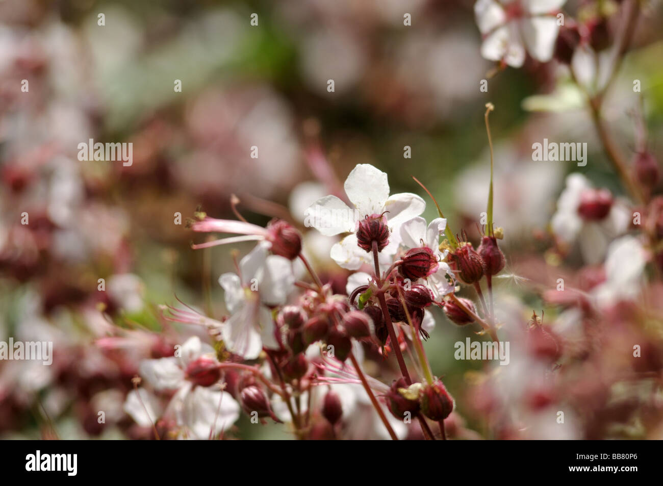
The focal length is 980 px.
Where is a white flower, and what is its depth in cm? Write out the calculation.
Pixel: (364, 205)
Edge pixels: (323, 234), (414, 194)
Apparent size = sqrt((414 - 323)**2 + (234 - 194)**2) = 99 px
True size ~ 2.4 cm
Depth = focal length * true size / apparent size = 980 * 2.4 / 99 = 23.8 cm
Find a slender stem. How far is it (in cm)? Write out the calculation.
Pixel: (388, 321)
Edge pixels: (373, 243), (408, 384)
Apparent size = sqrt((408 - 373)**2 + (384 - 243)**2) = 145 px
True size ~ 3.3 cm
Depth = focal length * true size / apparent size = 980 * 3.3 / 145 = 22.3 cm
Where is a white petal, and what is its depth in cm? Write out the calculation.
Pixel: (207, 412)
Edge pixels: (178, 415), (238, 408)
Apparent size = sqrt((238 - 178)**2 + (415 - 408)**2) = 60 px
True size ~ 1.6 cm
Depth = focal length * true size / apparent size = 980 * 1.6 / 60 = 26.1 cm
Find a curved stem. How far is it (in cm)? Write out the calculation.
Pixel: (373, 397)
Edge pixels: (350, 353), (395, 439)
Apparent size = sqrt((395 - 350)**2 + (439 - 353)**2) = 97 px
True size ~ 2.3 cm
Depth = focal length * true size / apparent size = 980 * 2.3 / 97 = 23.2 cm
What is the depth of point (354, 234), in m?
0.232
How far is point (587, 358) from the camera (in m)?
0.272
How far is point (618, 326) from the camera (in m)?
0.272
